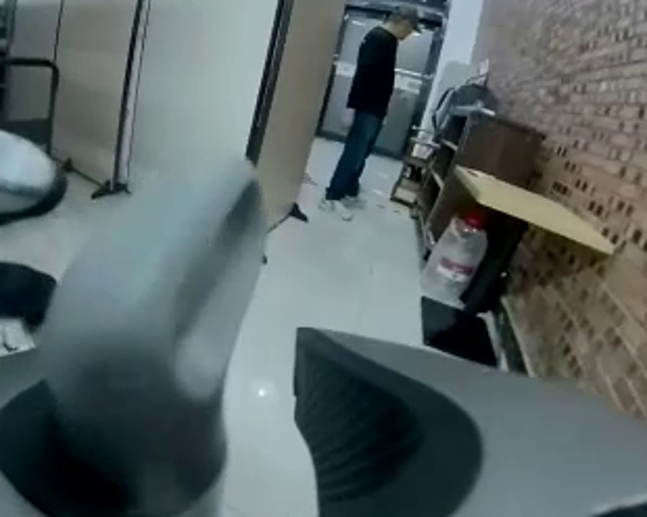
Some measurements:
what is distance of pixel (x=312, y=265) to the camera
Use feet. Use a full sentence.
The distance between the lens and pixel (x=312, y=265) is 5.8 feet.

which is nearer, pixel (x=142, y=165) or pixel (x=443, y=201)
Use a full sentence.
In the depth comparison of pixel (x=142, y=165) and pixel (x=443, y=201), the closer one is pixel (x=142, y=165).

Locate a person and estimate the distance from the camera (feet).
(x=372, y=94), 6.9 feet

